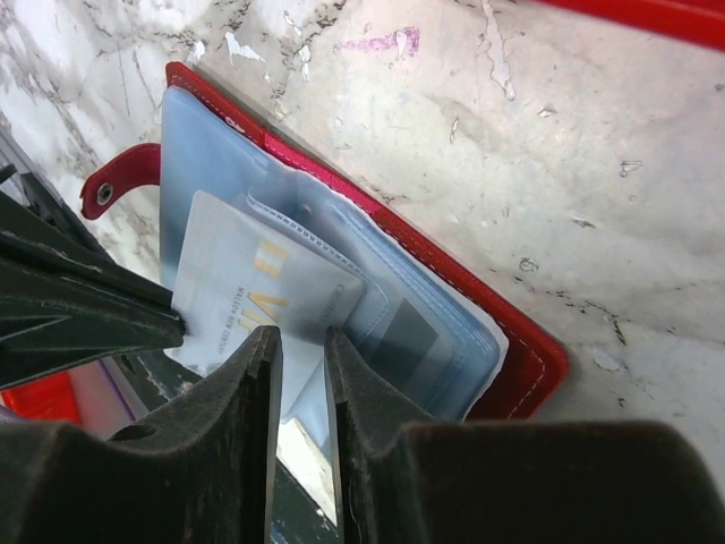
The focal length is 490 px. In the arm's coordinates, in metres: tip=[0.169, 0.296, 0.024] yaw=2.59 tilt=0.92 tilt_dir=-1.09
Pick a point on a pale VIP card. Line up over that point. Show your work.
Pale VIP card: pixel (255, 280)
Where the gripper would land: (313, 331)
Offset right in the picture ≈ -0.018 m
Offset up in the picture ≈ 0.015 m
Picture right, in the arm's axes = (cos(yaw), sin(yaw)) = (cos(2.59), sin(2.59)) = (-0.852, 0.524)
Picture up, in the arm's axes = (-sin(yaw), cos(yaw)) = (-0.524, -0.852)
Move = offset right · picture right + offset up · picture up = -0.018 · (-0.852, 0.524) + 0.015 · (-0.524, -0.852) = (0.007, -0.022) m
Target = tip + move = (0.169, 0.296) + (0.007, -0.022) = (0.176, 0.274) m
Distance to move = √(0.007² + (-0.022)²) = 0.023 m
Lined up before moving (within 0.02 m)? 0.023 ≥ 0.02, so no
